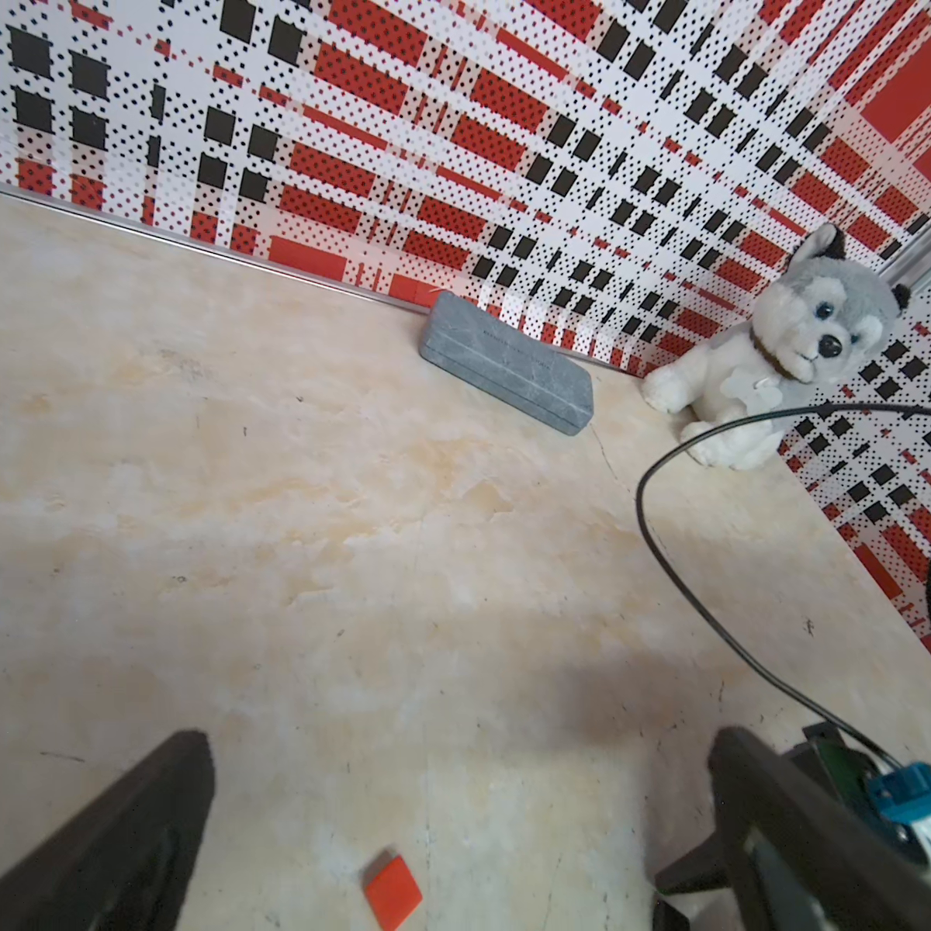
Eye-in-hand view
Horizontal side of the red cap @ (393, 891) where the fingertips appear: right
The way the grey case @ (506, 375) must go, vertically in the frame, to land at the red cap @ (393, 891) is down.
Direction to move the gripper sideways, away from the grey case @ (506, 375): left.
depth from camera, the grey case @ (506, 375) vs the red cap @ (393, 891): farther
